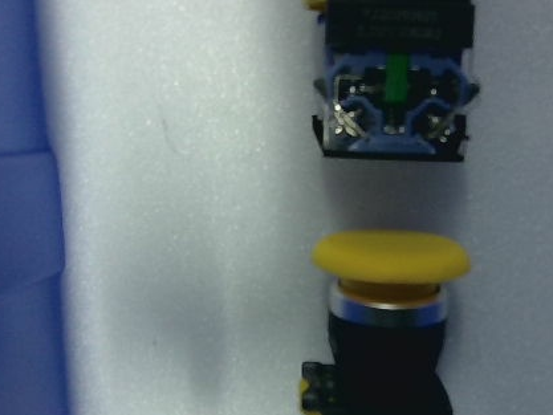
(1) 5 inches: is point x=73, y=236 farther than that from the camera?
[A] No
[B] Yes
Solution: B
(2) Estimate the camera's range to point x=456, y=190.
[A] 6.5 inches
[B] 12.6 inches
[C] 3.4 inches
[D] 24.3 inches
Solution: A
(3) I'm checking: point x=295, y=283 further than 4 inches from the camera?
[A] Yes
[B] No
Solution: A
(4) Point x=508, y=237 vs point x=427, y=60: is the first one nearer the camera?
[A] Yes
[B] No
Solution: B
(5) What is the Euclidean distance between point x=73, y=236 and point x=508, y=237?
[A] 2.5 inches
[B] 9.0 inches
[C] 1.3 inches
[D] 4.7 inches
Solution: D
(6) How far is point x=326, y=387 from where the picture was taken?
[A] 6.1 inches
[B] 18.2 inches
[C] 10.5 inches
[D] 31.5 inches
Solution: A
